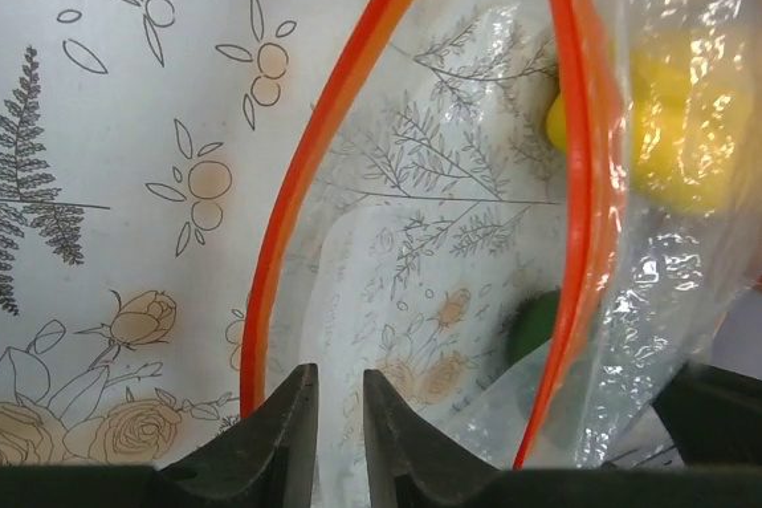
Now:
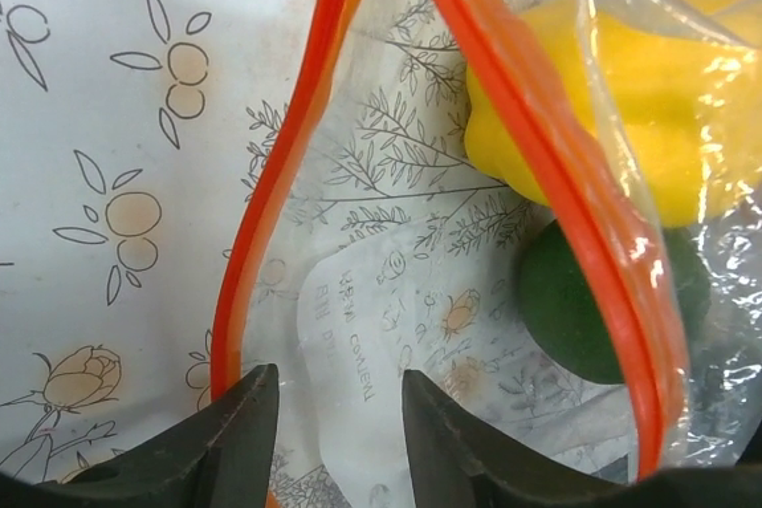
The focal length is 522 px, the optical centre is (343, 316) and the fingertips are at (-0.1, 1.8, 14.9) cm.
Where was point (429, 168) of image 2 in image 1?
[443, 176]
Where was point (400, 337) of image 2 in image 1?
[400, 322]
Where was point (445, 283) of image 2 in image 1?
[444, 280]
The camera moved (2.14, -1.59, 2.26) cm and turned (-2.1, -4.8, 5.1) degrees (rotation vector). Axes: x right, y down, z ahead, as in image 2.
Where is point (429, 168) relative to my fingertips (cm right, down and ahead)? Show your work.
Same point in image 1: (443, 176)
Lens distortion: small
With the camera's turn undone = (443, 176) rotated by (2.1, 4.8, -5.1) degrees = (476, 142)
Shift in x = 476 - 429 = 47 px
Pixels from centre = 476 - 343 = 133 px
Depth = (focal length * move right - pixels from centre * move ahead) / shift = (522 * 2.14 - 133 * 2.26) / 47 = (1117.08 - 300.58) / 47 = 816.5 / 47 = 17.4 cm
Right of the camera = (x - centre x) * depth / focal length = (429 - 343) * 17.4 / 522 = 2.9 cm
Down from the camera = (y - centre y) * depth / focal length = (168 - 316) * 17.4 / 522 = -4.9 cm
From the fingertips = (right, down, depth) - fingertips = (2.9, -4.9, 17.4) - (-0.1, 1.8, 14.9) = (3.0, -6.7, 2.5) cm
If I closed now, would that point be between the fingertips? no
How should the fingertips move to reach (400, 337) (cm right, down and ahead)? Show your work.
Same point in image 1: (400, 322)
Lens distortion: small
With the camera's turn undone = (400, 322) rotated by (2.1, 4.8, -5.1) degrees = (444, 296)
Shift in x = 444 - 400 = 44 px
Pixels from centre = 444 - 343 = 101 px
Depth = (focal length * move right - pixels from centre * move ahead) / shift = (522 * 2.14 - 101 * 2.26) / 44 = (1117.08 - 228.26) / 44 = 888.82 / 44 = 20.2 cm
Right of the camera = (x - centre x) * depth / focal length = (400 - 343) * 20.2 / 522 = 2.2 cm
Down from the camera = (y - centre y) * depth / focal length = (337 - 316) * 20.2 / 522 = 0.8 cm
From the fingertips = (right, down, depth) - fingertips = (2.2, 0.8, 20.2) - (-0.1, 1.8, 14.9) = (2.3, -1.0, 5.3) cm
If I closed now, would that point be between the fingertips? no
